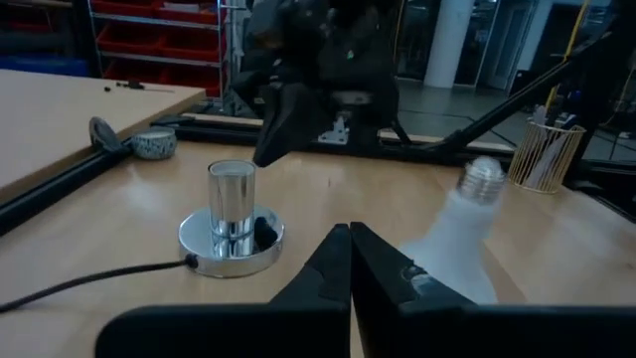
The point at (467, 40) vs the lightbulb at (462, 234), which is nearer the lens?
the lightbulb at (462, 234)
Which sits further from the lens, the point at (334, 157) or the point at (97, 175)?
the point at (334, 157)
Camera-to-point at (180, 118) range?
roughly 57.8 cm
